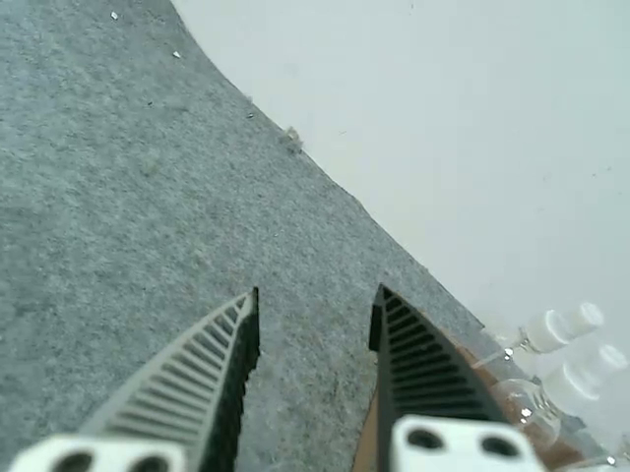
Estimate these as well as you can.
Estimate the distance from the camera to the point at (92, 328). Measure in centimetres. Answer in JSON.
=> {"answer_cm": 21.7}
Estimate the distance from the camera to the point at (285, 156). Measure in centimetres. Answer in JSON.
=> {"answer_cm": 43.3}
Estimate the distance from the camera to the point at (511, 52). Measure in centimetres. Answer in JSON.
=> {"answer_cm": 39.8}
Estimate the distance from the camera to the point at (256, 171). Measure in centimetres. Answer in JSON.
=> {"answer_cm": 38.8}
